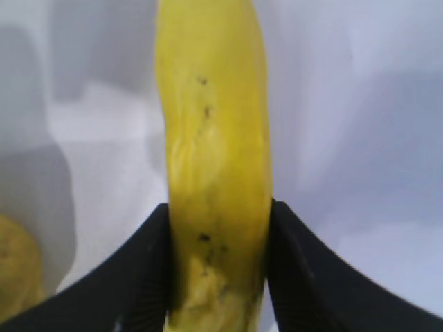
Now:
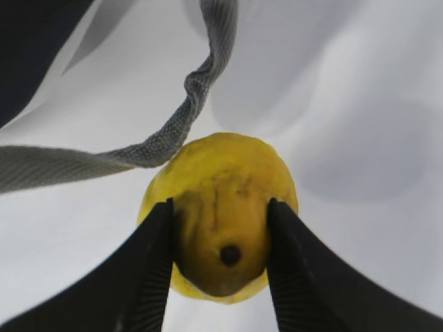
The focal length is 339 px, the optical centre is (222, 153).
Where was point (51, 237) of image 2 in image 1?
out of view
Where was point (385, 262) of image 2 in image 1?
[402, 282]
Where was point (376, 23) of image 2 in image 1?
out of view
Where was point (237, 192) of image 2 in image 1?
moved
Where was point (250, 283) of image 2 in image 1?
moved
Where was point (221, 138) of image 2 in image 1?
moved
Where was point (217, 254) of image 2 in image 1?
moved
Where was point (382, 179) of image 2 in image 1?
[369, 137]
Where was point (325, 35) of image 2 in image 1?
out of view
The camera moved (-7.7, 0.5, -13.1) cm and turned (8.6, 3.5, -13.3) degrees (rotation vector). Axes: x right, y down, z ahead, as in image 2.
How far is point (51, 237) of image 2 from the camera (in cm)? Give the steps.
Same point in image 1: out of view, so can't triangulate
Depth ≈ 25.6 cm
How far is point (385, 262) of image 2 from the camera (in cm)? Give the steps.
Same point in image 1: (402, 282)
Lens distortion: small
With the camera's turn undone = (402, 282) rotated by (-8.6, -3.5, 13.3) degrees = (348, 378)
Disparity in y = 378 - 262 = 116 px
Pixels from centre = 378 - 153 = 225 px
Depth = (focal length * move down - pixels from centre * move ahead) / disparity = (339 * 0.5 - 225 * (-13.1)) / 116 = (169.5 - (-2947.5)) / 116 = 3117 / 116 = 26.9 cm
